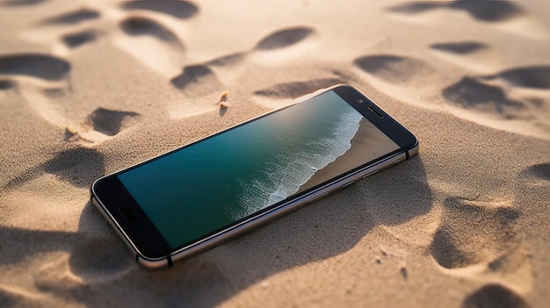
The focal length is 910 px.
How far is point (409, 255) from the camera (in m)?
0.358
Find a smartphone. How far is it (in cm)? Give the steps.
Position in the image: (249, 174)
Endpoints: (112, 224), (396, 121)
Apparent size = √((396 - 112)² + (224 - 121)²) = 302 px
True size ≈ 12.8 cm
Depth = focal length × true size / apparent size = 910 × 12.8 / 302 = 38.6 cm
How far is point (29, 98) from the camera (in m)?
0.431
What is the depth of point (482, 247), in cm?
36.3
